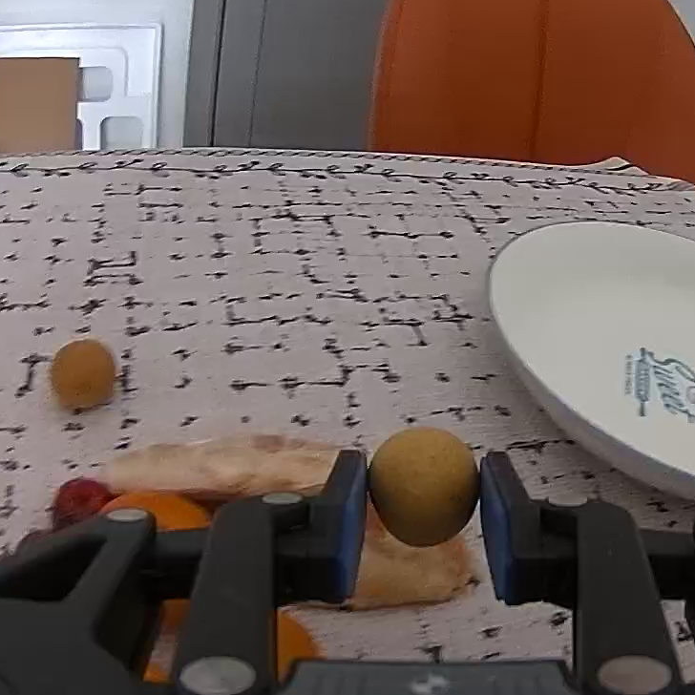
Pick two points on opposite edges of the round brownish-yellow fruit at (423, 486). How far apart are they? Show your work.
True span ≈ 2.4 cm
Edges: (423, 428), (423, 546)
Span in the image = 546 - 428 = 118 px
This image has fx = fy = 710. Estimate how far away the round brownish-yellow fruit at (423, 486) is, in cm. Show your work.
Distance from the camera = focal length · true span / span in the image = 710 · 2.4 / 118 = 14.4 cm
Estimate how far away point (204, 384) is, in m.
0.272
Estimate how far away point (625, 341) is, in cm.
35.6
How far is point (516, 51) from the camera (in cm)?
77.9
